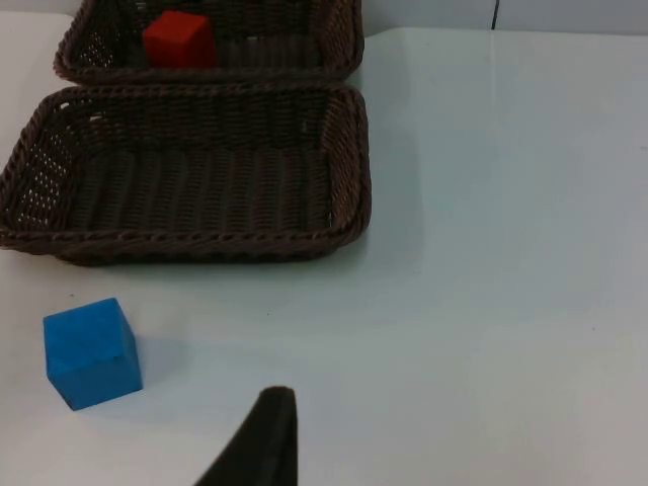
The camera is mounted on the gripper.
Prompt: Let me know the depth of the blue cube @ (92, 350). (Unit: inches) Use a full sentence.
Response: The blue cube @ (92, 350) lies at roughly 16.1 inches from the camera.

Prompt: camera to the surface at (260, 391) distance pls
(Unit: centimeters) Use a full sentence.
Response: The range from the camera to the surface at (260, 391) is 43.4 centimeters.

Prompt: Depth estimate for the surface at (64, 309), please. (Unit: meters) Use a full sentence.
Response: Relative to the camera, the surface at (64, 309) sits at a depth of 0.492 meters.

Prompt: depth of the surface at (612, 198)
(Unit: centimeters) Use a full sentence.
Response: The surface at (612, 198) is at a depth of 54.4 centimeters.

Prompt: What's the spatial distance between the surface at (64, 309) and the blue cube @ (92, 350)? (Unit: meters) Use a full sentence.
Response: distance from the surface at (64, 309) to the blue cube @ (92, 350) is roughly 0.101 meters

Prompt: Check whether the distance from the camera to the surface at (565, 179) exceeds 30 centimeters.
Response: yes

